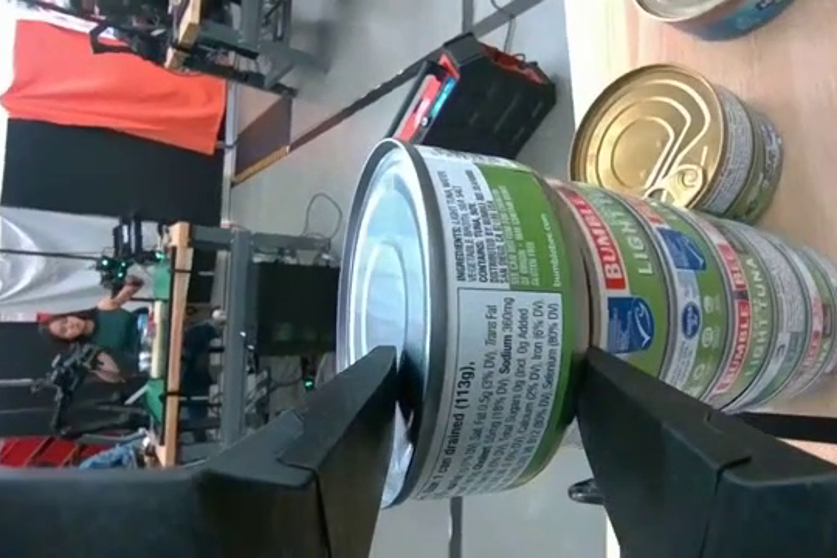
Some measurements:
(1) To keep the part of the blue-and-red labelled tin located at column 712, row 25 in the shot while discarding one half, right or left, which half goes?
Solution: left
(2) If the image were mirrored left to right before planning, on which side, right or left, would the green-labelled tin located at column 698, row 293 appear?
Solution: left
